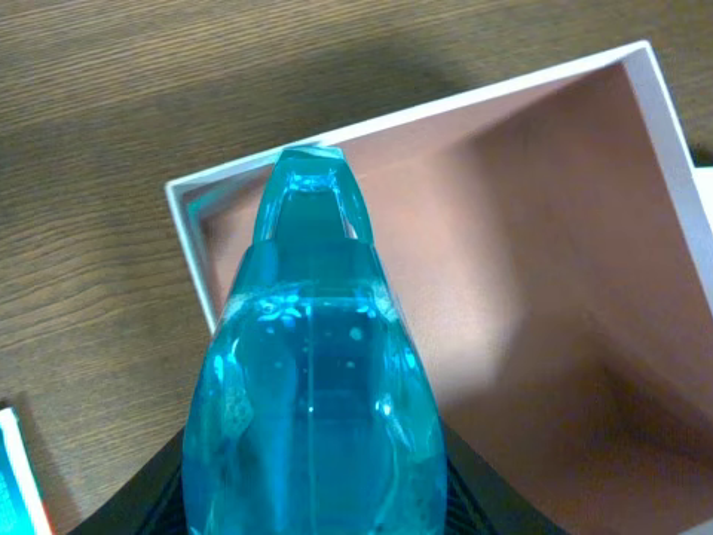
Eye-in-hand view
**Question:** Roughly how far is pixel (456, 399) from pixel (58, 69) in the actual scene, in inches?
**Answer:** Just about 10.9 inches.

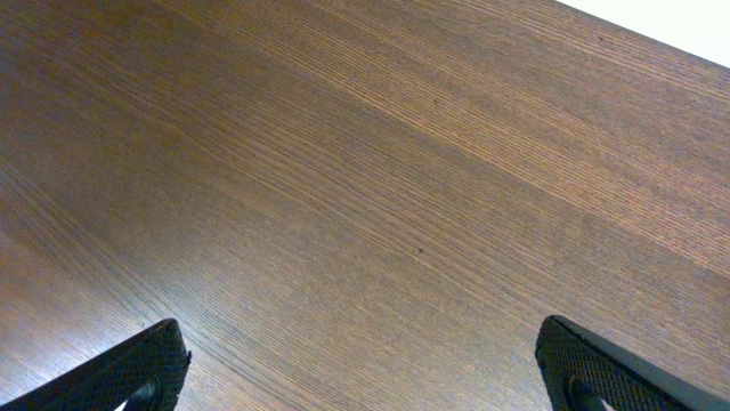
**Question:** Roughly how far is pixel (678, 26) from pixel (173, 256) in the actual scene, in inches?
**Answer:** Just about 18.7 inches.

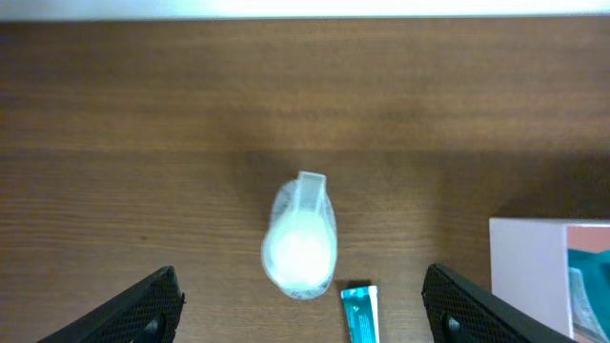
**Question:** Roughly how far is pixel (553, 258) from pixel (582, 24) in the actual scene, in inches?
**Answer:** Just about 10.8 inches.

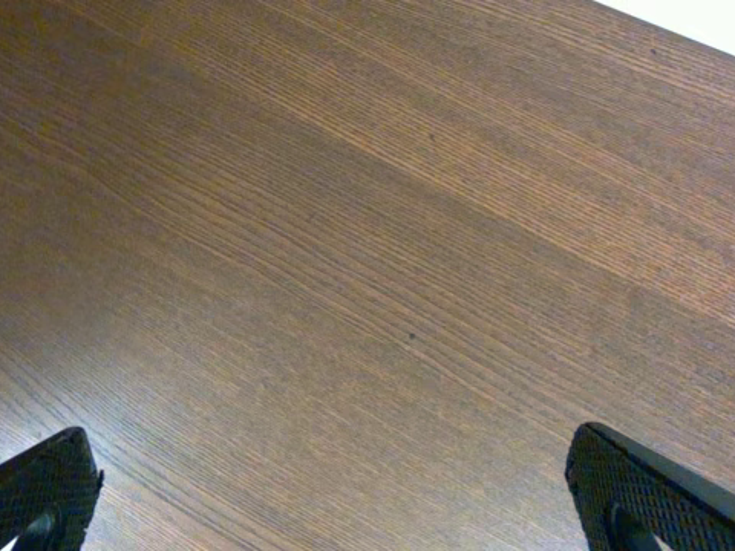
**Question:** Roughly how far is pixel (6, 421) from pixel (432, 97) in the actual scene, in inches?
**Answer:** Just about 14.6 inches.

